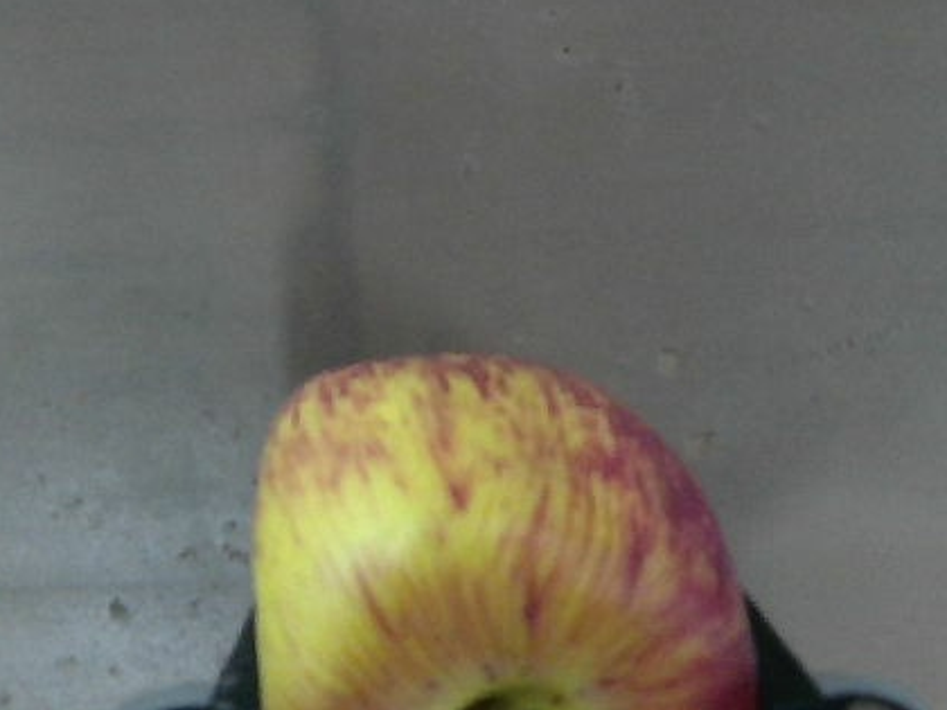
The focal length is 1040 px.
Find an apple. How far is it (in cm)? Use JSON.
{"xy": [499, 598], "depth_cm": 10.0}
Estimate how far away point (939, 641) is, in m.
0.166
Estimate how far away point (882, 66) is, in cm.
15.8
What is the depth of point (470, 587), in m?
0.100
